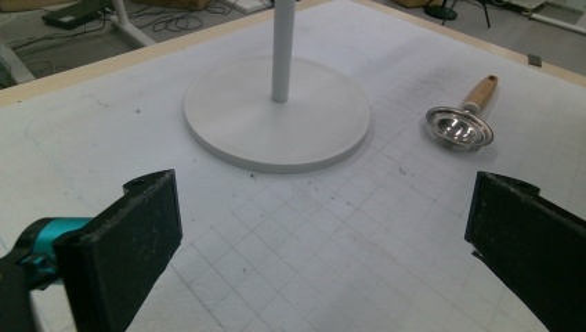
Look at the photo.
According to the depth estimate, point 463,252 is 24 cm from the camera.
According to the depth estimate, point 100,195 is 24 cm from the camera.
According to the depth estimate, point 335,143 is 30 cm from the camera.
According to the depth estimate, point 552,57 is 203 cm from the camera.
